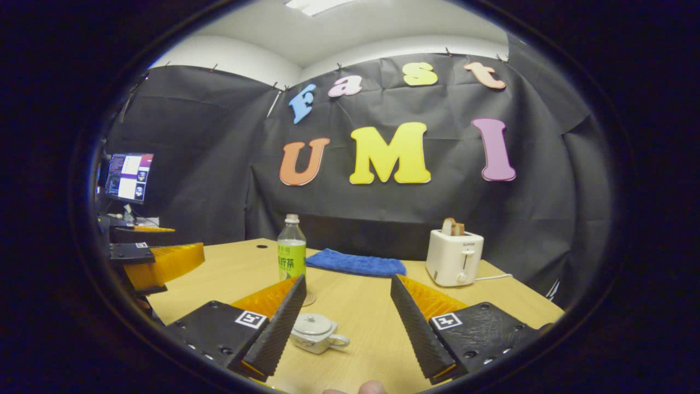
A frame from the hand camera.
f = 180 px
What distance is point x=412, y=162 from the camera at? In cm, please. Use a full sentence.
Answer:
The image puts point x=412, y=162 at a depth of 66.6 centimetres.
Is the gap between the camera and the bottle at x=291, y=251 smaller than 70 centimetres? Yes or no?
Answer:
Yes.
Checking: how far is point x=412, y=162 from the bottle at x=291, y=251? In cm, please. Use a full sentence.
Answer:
The actual distance between point x=412, y=162 and the bottle at x=291, y=251 is close to 58.3 centimetres.
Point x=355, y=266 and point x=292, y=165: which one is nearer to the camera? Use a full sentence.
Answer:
Looking at point x=355, y=266 and point x=292, y=165, the camera sits closer to point x=355, y=266.
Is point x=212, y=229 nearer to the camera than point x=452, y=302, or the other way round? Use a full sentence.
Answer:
Of point x=452, y=302 and point x=212, y=229, the camera is closer to point x=452, y=302.
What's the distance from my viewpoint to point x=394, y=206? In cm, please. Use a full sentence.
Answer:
The image puts point x=394, y=206 at a depth of 68.3 centimetres.
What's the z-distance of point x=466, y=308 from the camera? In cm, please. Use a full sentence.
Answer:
Along the camera's viewing axis, point x=466, y=308 is 6.2 centimetres out.
